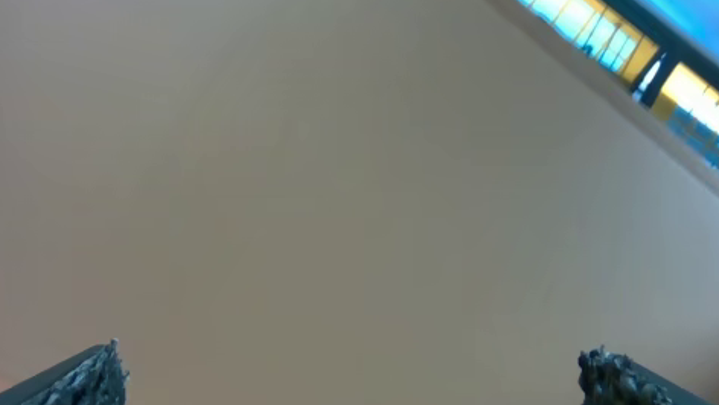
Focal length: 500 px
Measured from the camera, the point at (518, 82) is 70.0 cm away.
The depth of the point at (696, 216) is 79.2 cm.
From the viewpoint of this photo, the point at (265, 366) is 65.5 cm away.
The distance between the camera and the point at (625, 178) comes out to 75.5 cm.
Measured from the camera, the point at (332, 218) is 65.8 cm away.
